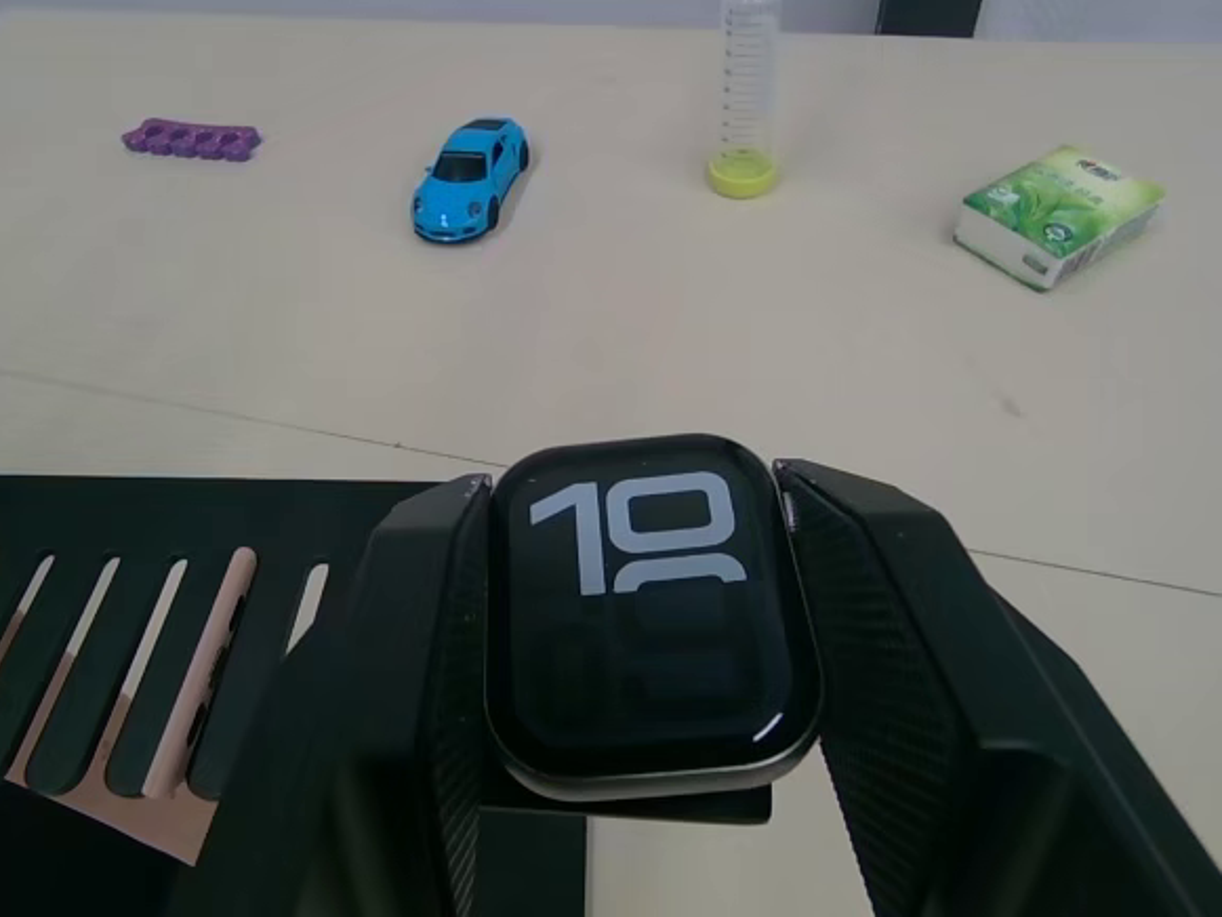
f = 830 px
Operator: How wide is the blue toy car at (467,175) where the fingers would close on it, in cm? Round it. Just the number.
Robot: 4
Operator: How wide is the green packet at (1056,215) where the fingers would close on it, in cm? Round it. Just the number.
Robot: 8
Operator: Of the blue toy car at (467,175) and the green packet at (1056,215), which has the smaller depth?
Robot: green packet
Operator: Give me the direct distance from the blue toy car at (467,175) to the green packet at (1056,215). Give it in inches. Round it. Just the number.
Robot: 11
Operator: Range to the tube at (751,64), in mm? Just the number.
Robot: 399
